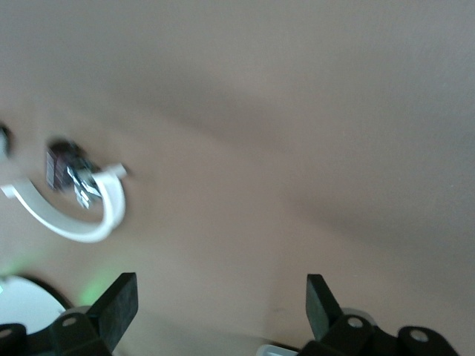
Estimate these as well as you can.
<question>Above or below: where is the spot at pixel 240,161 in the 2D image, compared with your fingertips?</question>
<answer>above</answer>
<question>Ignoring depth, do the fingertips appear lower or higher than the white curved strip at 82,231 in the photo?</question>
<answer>lower</answer>
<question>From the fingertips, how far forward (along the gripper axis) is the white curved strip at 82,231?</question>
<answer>22.7 centimeters</answer>
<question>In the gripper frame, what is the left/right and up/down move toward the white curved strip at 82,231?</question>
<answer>left by 20.7 centimeters, down by 2.7 centimeters</answer>
